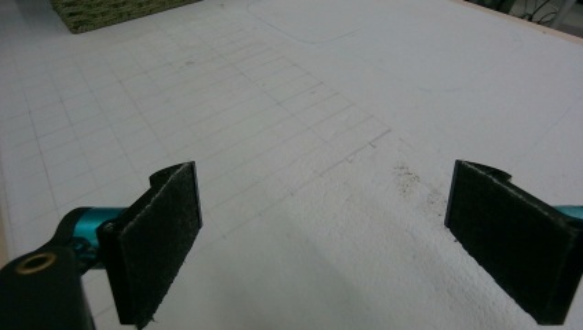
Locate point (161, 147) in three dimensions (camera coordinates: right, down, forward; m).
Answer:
(-0.093, -0.012, 0.214)

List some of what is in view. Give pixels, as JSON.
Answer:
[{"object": "basket", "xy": [102, 10]}]

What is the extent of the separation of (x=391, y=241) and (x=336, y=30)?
10.16 inches

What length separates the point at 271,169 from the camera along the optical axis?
0.199m

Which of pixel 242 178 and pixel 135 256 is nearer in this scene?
pixel 135 256

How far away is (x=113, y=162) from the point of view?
20.5 centimetres

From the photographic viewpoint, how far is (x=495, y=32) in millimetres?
330

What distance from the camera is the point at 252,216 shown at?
6.90 inches

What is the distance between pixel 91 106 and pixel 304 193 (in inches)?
7.72

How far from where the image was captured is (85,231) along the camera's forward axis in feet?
0.237

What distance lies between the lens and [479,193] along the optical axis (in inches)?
3.33

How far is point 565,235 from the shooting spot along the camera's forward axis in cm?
5.9

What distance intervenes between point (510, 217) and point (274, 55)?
10.50 inches

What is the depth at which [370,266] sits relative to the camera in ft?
0.508

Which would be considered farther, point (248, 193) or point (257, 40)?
point (257, 40)

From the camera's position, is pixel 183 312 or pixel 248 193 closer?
pixel 183 312

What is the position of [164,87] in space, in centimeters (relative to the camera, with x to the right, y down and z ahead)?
(-11.3, -6.9, 26.5)

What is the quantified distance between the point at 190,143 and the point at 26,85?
183 millimetres
